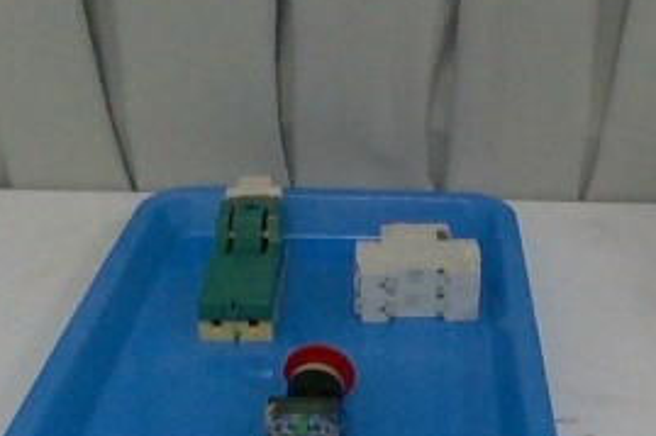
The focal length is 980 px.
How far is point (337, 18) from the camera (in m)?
0.666
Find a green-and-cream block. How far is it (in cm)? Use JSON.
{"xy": [245, 264], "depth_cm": 62.3}
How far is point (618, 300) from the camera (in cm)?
64.2
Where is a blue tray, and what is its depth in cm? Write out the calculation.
Position in the image: (135, 425)
Edge pixels: (56, 346), (545, 371)
Apparent size = √((545 − 56)² + (371 − 346)²) = 490 px
True size ≈ 26.6 cm
Depth = focal length × true size ÷ apparent size = 980 × 26.6 ÷ 490 = 53.2 cm
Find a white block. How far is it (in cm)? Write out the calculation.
Position in the image: (420, 278)
Edge pixels: (354, 272), (481, 272)
Apparent size = 481 − 354 = 127 px
True size ≈ 7.8 cm
Depth = focal length × true size ÷ apparent size = 980 × 7.8 ÷ 127 = 60.2 cm
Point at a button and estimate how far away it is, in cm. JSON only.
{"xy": [313, 415], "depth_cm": 48.4}
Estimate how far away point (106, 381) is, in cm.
55.4
